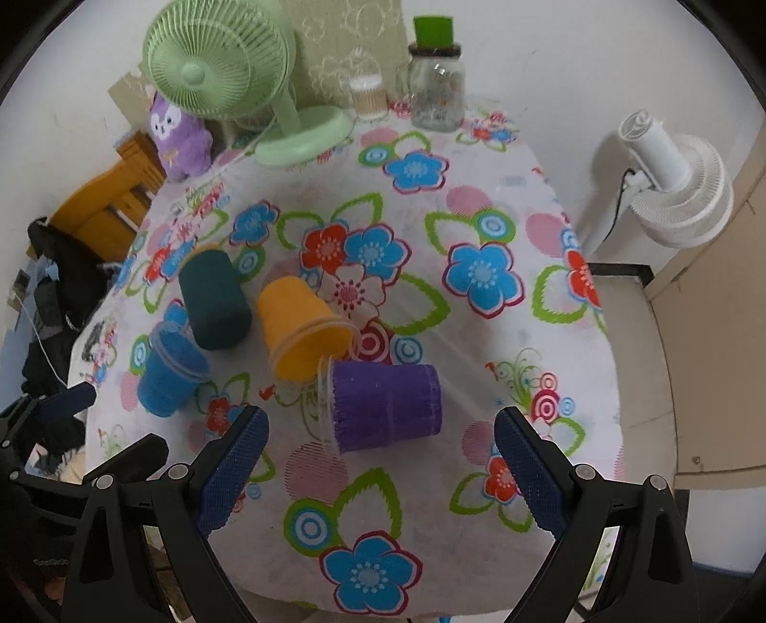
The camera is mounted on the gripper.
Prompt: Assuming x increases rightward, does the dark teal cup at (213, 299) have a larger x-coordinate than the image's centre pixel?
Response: no

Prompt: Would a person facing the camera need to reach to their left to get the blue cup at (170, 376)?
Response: no

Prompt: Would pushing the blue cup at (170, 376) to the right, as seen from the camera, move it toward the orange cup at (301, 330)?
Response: yes

